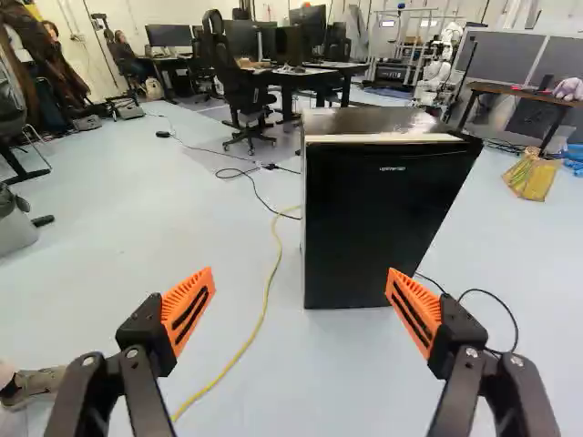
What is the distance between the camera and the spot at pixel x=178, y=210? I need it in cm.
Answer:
165.3 centimetres
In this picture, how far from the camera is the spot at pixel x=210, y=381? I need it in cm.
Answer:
81.2 centimetres
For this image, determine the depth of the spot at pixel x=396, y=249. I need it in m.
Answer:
0.786 metres
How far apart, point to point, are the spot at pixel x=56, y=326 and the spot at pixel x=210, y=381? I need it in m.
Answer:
0.810 metres
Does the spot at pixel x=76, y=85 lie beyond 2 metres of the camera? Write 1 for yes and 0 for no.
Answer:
1
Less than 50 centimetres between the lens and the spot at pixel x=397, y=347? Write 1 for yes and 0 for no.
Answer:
0
